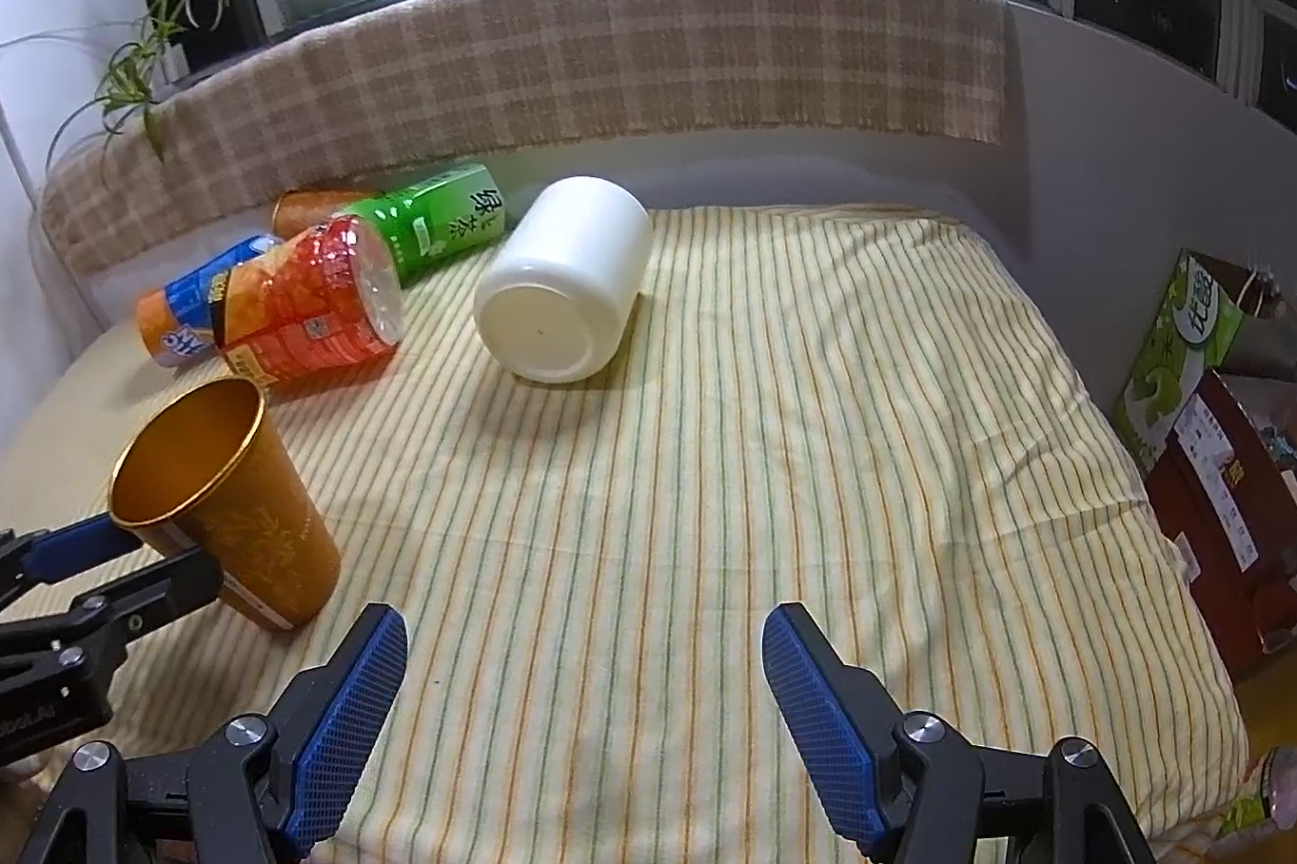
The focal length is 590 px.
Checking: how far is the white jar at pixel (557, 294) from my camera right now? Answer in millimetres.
236 mm
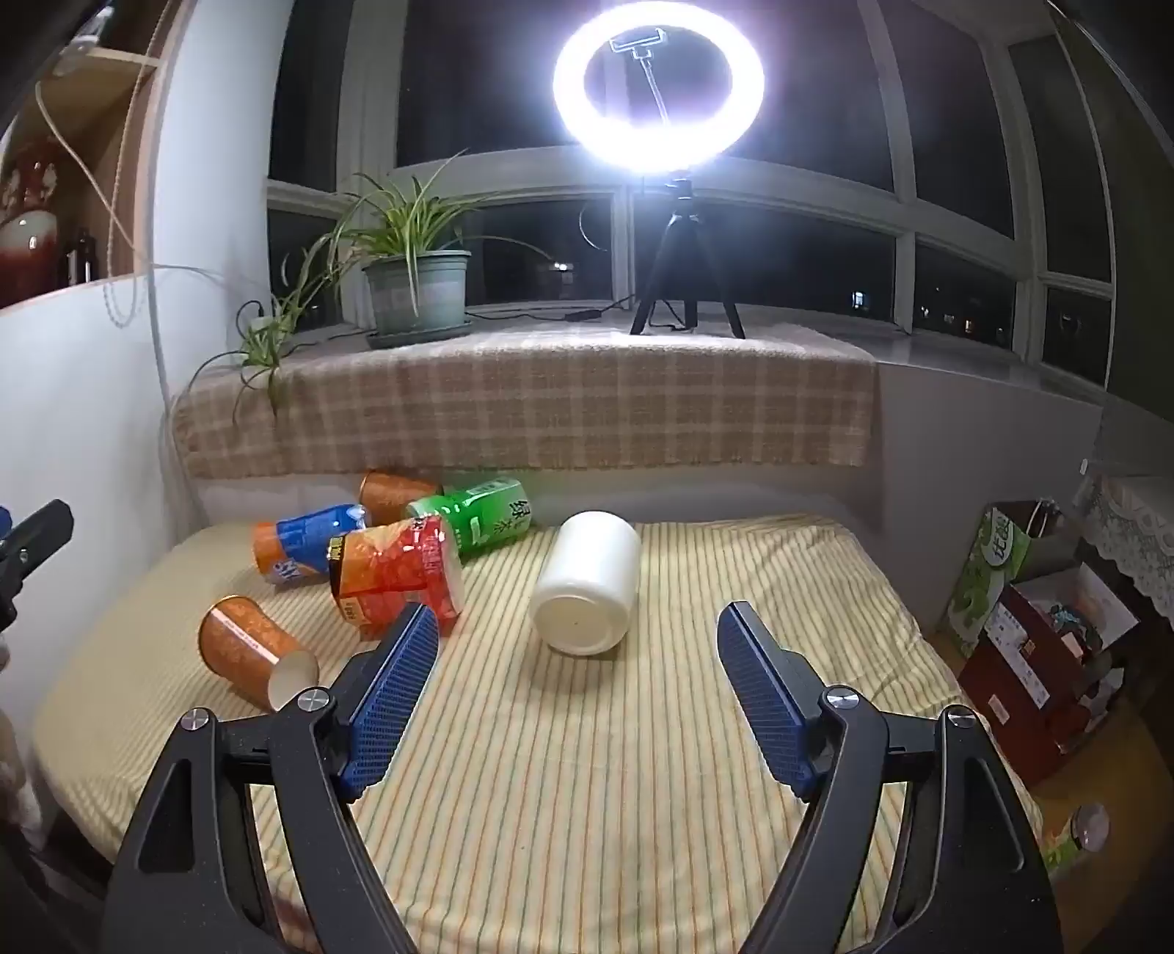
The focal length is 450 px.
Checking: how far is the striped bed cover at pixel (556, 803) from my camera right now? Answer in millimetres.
203 mm
